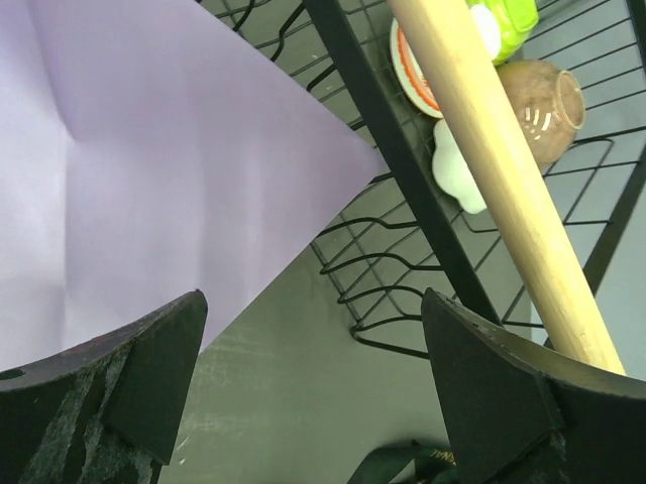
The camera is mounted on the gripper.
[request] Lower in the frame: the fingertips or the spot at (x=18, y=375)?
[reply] the spot at (x=18, y=375)
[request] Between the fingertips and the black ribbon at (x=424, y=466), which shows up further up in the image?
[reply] the fingertips
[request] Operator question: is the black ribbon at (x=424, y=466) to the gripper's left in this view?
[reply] no
